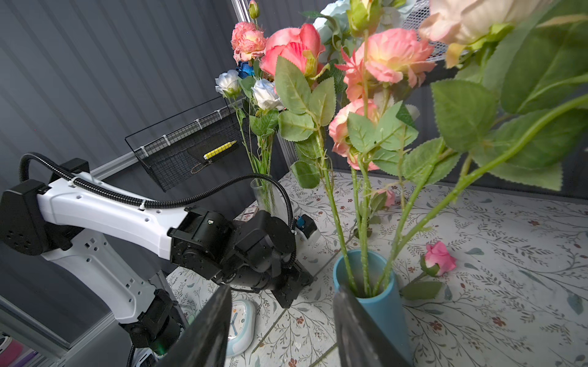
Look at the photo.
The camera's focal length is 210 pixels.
Q: If the blue vase tows the flower at (266, 97) behind it, which way is the pair heading in the image, right or left?
A: right
Q: If a scanner read the photo column by column starting from the left, which would it reach first: the flower at (266, 97) or the bright pink rose at (438, 255)?
A: the flower
Q: If a depth cutoff kept only the closer of the flower at (266, 97) and the green leaf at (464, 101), would the flower at (266, 97) be kept?
A: no
Q: Turning the photo upside down by flipping it top to bottom, on which side would the bright pink rose at (438, 255) appear, left or right?
A: right
Q: If I flick the green leaf sideways toward whichever left-or-right border of the image is closest, does it go left or right?
A: right
Q: With pixel rows counted downward from the top edge, which has the smaller row number, the flower at (266, 97) or the bright pink rose at (438, 255)?
A: the flower
